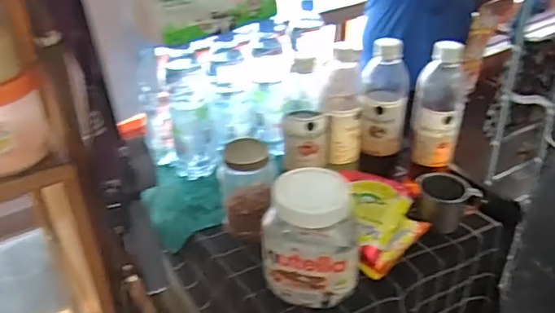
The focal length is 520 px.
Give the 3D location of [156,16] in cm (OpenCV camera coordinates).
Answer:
(-15.7, -18.1, 67.2)

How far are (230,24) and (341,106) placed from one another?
0.648 feet

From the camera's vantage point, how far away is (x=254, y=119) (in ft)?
2.772

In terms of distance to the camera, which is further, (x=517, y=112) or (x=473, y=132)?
(x=473, y=132)

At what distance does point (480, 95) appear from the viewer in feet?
6.195

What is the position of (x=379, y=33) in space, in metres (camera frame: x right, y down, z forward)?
(0.366, -0.438, 1.857)

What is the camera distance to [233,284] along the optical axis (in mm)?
653

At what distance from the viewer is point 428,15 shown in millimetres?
1777

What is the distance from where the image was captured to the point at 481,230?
0.748 meters

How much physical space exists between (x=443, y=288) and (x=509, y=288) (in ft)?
3.451

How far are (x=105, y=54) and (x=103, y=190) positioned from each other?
316 mm

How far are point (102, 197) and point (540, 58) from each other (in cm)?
134.7

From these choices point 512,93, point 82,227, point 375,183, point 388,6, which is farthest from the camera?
point 388,6

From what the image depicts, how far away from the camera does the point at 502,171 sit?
1.829m

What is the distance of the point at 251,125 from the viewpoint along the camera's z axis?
843 millimetres

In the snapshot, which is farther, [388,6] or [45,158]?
[388,6]

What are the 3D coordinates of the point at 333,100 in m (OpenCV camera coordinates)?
(0.081, -0.081, 0.752)

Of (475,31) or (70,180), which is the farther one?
(475,31)

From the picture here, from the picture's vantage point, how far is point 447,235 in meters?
0.733

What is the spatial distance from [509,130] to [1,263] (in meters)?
1.493

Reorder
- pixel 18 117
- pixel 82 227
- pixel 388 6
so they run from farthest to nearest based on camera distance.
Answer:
pixel 388 6 > pixel 82 227 > pixel 18 117

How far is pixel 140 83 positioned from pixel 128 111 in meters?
0.049

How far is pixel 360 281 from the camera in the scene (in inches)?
25.64
